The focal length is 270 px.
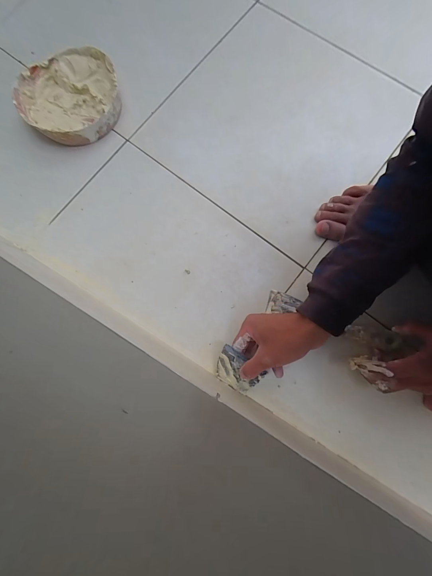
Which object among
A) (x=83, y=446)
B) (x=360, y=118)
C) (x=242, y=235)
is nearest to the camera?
(x=83, y=446)

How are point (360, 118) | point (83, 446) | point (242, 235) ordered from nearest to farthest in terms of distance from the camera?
1. point (83, 446)
2. point (242, 235)
3. point (360, 118)

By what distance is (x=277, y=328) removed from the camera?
1.089 feet

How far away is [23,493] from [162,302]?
291mm

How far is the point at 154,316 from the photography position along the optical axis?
444 mm

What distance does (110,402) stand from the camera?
1.250 ft

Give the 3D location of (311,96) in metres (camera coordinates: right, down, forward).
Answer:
(0.184, -0.368, 0.515)

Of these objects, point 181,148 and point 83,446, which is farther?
point 181,148

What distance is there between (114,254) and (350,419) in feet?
1.524

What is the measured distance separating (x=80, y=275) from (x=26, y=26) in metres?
0.600

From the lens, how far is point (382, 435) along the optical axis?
1.324 feet

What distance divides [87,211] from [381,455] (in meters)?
0.617

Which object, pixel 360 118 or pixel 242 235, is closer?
pixel 242 235

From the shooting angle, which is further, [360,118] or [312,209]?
[360,118]

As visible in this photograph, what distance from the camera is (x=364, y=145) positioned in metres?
0.495

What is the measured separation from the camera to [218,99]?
0.511 m

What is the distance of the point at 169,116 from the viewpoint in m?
0.504

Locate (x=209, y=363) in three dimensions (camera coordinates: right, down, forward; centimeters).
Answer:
(-1.1, 11.9, 42.5)

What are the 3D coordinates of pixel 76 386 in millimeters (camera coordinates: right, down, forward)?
(-196, 139, 379)

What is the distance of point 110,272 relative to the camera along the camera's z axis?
18.21 inches

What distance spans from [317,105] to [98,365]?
59.9cm

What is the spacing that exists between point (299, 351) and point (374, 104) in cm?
50.9

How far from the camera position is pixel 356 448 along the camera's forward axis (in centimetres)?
39.9
